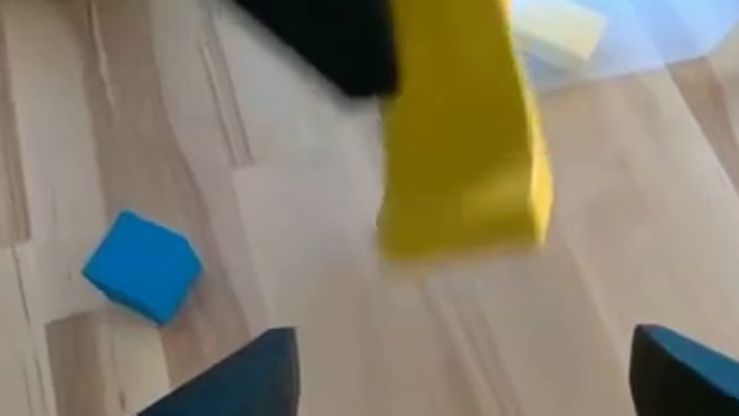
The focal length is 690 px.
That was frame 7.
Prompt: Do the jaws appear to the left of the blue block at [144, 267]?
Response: Nope.

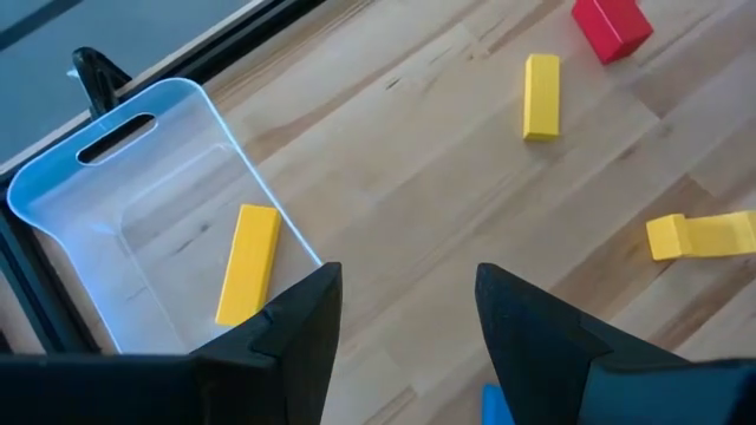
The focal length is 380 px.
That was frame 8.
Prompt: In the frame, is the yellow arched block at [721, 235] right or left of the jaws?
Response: right

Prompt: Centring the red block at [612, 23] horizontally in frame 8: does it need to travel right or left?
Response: left

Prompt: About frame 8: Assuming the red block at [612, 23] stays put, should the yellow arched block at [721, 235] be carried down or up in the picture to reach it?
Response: up

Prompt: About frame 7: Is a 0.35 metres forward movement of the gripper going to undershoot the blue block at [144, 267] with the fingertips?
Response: Nope.

